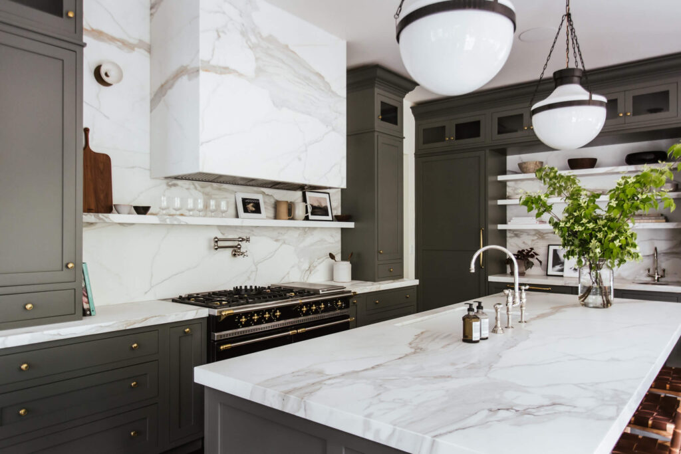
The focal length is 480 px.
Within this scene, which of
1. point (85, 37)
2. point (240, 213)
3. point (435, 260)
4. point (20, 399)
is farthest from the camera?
point (435, 260)

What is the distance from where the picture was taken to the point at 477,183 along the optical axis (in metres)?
5.15

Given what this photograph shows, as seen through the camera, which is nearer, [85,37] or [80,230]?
[80,230]

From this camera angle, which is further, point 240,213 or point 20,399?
point 240,213

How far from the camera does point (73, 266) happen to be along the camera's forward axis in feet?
7.86

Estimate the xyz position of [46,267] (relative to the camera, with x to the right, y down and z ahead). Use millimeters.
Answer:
(-1418, 195, 2301)

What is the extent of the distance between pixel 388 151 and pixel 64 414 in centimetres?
332

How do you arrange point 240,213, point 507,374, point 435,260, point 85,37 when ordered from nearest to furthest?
point 507,374, point 85,37, point 240,213, point 435,260

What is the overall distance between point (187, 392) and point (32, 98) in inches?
69.3

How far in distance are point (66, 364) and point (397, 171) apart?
3.28 metres

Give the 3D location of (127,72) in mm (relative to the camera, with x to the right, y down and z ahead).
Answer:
(-1392, -1008, 3119)

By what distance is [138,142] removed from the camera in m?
3.16

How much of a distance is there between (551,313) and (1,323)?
8.93ft

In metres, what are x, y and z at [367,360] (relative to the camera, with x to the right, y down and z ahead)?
(0.09, 0.45, 1.61)

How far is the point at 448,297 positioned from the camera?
5.32m

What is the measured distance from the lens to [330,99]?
390 cm

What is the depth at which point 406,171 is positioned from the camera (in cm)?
567

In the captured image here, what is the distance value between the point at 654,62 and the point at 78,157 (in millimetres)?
4521

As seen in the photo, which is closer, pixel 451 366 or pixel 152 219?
pixel 451 366

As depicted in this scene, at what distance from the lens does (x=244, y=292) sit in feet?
11.1

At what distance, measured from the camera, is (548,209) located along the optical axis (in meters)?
2.83

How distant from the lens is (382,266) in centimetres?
447

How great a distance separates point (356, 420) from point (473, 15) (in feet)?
3.55
